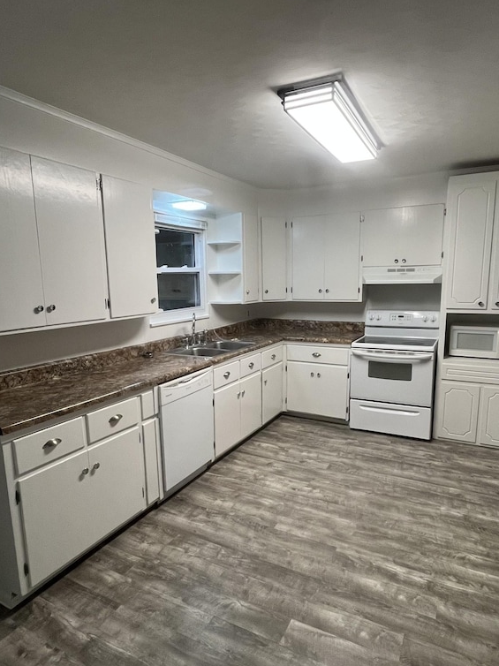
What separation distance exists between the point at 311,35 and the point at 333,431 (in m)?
3.26

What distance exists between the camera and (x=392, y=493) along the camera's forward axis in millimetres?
2830

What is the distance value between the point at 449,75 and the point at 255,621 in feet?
8.69

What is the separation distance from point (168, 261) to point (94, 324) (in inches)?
45.3

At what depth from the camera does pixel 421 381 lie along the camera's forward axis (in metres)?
3.65

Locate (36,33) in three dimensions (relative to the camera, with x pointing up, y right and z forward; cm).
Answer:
(113, -81, 158)

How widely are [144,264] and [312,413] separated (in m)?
2.39

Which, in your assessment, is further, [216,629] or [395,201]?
[395,201]

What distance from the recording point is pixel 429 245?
3861mm

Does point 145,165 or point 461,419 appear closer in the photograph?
point 145,165

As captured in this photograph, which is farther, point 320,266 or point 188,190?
point 320,266

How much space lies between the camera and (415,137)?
278 centimetres

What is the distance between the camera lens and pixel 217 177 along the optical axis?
3.74m

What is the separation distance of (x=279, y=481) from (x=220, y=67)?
260cm

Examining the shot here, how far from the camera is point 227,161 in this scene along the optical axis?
3321 mm

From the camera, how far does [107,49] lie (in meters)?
1.69

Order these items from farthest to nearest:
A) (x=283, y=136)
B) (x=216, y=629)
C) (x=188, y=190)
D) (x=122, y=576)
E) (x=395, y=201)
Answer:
(x=395, y=201) → (x=188, y=190) → (x=283, y=136) → (x=122, y=576) → (x=216, y=629)

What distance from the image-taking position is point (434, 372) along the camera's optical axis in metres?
3.72

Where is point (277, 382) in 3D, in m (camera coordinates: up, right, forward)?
(-0.52, 0.30, 4.22)

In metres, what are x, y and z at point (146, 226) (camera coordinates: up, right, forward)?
(0.73, -0.71, 2.83)

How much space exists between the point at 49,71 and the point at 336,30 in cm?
127

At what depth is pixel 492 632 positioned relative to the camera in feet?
5.57

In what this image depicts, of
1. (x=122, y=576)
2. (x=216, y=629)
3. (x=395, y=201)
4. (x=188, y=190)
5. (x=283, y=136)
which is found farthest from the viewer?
(x=395, y=201)
